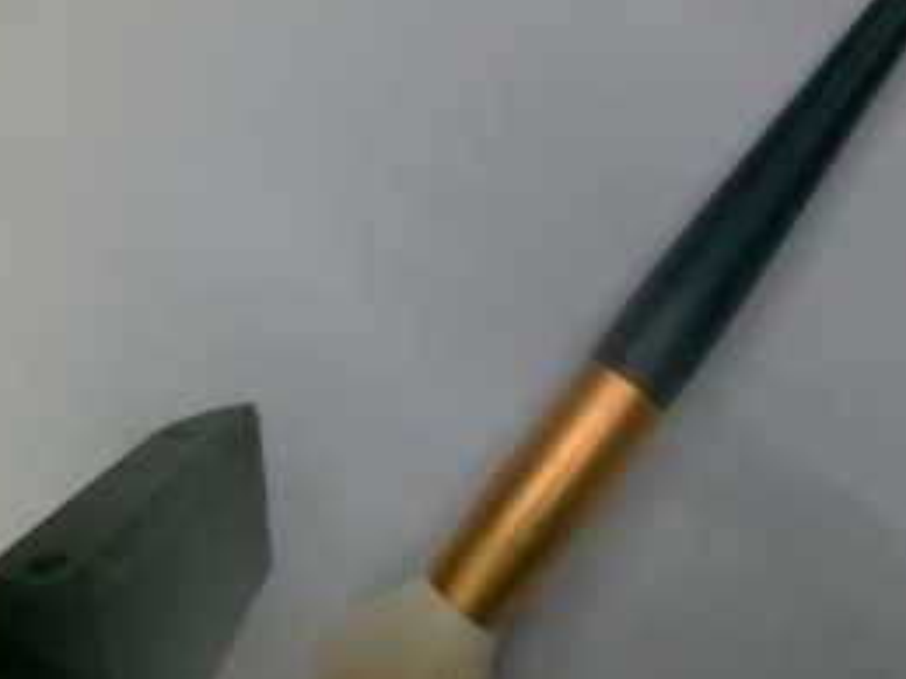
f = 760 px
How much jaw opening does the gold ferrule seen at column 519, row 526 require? 1.6 centimetres
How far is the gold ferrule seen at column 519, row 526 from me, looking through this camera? 12.5 centimetres or so.
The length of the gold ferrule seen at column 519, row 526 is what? It's about 4.6 centimetres long.
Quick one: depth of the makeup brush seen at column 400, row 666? That's 11.8 centimetres.
